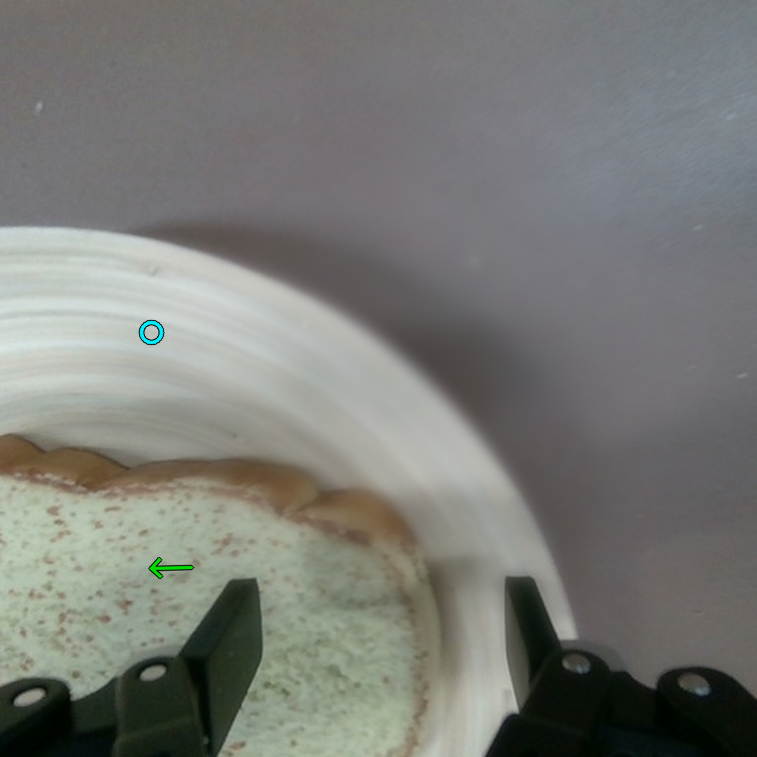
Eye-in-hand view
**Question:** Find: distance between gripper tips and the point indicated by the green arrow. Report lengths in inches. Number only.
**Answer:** 2.9

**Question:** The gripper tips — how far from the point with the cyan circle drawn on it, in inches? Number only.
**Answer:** 3.8

